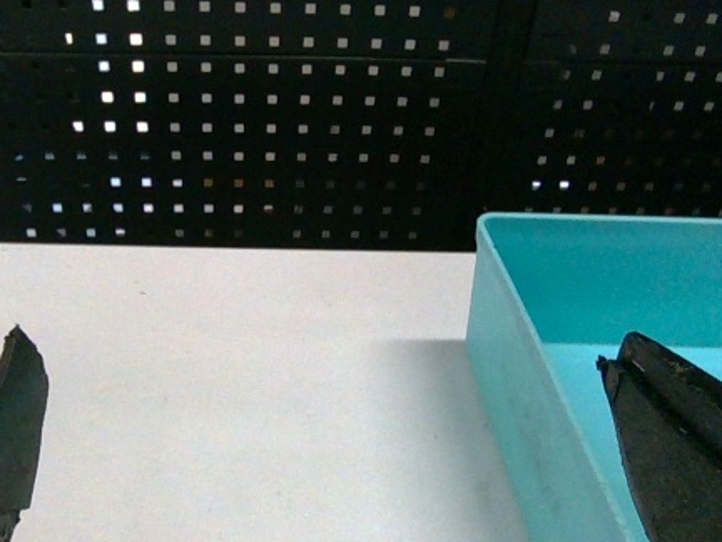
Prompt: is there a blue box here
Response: yep

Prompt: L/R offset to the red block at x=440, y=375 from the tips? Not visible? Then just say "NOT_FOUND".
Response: NOT_FOUND

